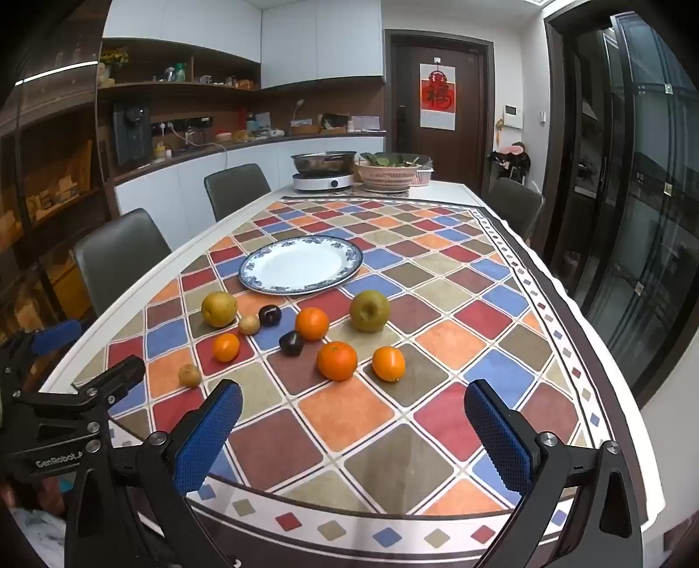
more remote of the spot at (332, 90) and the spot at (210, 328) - the spot at (332, 90)
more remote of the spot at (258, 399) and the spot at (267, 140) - the spot at (267, 140)
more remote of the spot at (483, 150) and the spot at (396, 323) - the spot at (483, 150)
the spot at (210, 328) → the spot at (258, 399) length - 15.0 cm
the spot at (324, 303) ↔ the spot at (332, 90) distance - 236.7 cm
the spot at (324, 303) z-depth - 38.0 cm
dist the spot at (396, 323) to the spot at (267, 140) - 211.4 cm
